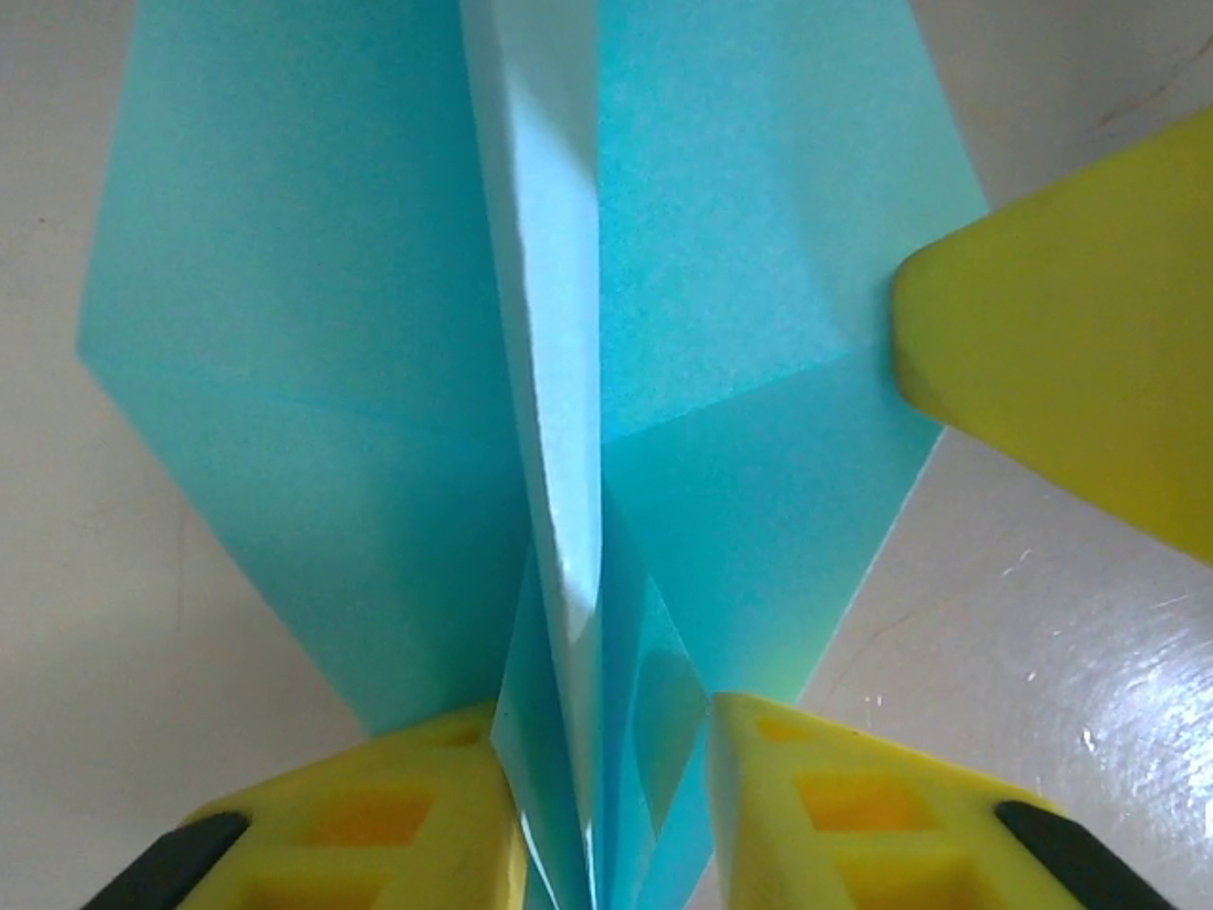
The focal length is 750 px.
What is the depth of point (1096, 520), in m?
0.138
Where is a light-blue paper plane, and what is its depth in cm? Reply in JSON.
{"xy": [486, 302], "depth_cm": 9.1}
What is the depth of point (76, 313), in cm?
8.2
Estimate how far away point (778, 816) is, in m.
0.063
